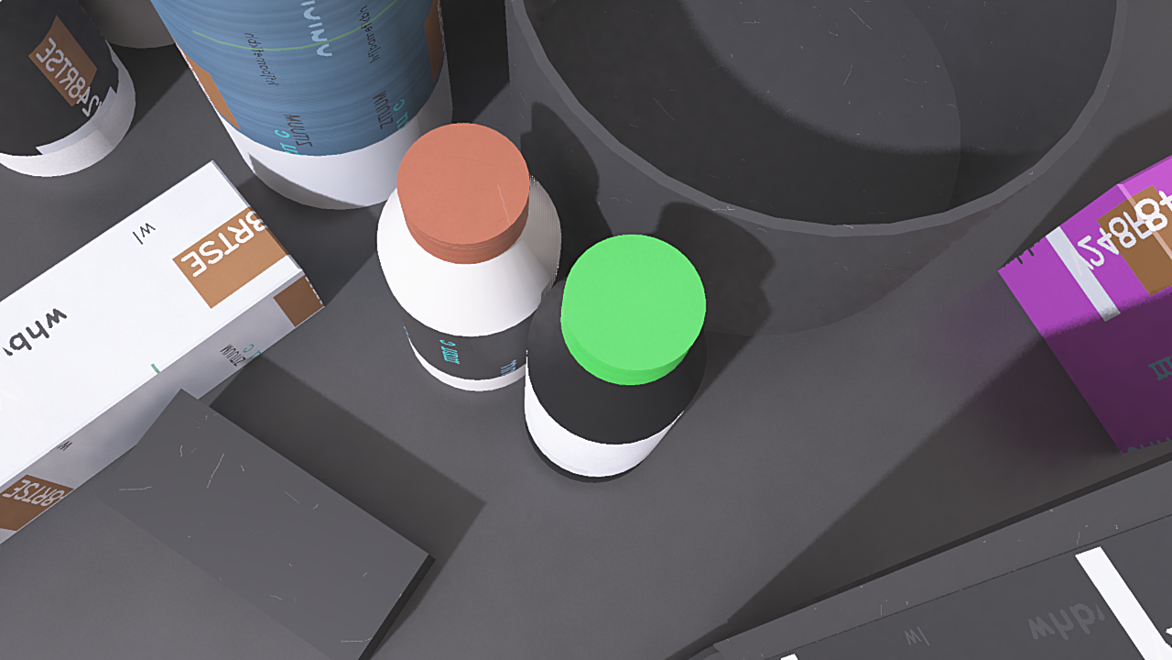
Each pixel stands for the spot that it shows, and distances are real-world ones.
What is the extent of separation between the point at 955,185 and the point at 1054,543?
0.176 m

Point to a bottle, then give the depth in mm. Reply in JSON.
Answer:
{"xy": [469, 254], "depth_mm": 224}

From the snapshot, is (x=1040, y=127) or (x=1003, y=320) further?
(x=1003, y=320)

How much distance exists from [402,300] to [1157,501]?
17.3cm

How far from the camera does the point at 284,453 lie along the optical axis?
30.8cm

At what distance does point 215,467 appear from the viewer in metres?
0.280

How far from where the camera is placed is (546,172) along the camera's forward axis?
0.298m

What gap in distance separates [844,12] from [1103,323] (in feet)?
0.477

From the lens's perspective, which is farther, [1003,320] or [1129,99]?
[1129,99]

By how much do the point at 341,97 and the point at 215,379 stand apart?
102 mm

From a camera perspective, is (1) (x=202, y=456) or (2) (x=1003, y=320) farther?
(2) (x=1003, y=320)

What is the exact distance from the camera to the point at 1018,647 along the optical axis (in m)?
0.213

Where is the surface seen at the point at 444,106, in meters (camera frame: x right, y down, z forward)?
(-0.047, -0.074, 0.324)

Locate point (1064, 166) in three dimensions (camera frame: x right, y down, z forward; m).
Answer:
(0.174, -0.060, 0.356)

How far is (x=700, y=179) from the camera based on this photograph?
1.117 ft

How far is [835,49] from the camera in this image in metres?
0.359

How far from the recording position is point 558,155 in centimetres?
27.5

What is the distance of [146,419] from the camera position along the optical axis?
29.5 centimetres
